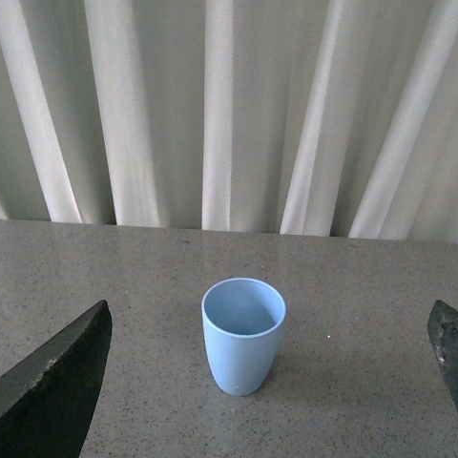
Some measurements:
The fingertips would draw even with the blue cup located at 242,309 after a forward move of 9in.
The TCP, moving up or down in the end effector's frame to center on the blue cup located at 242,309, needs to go 8in down.
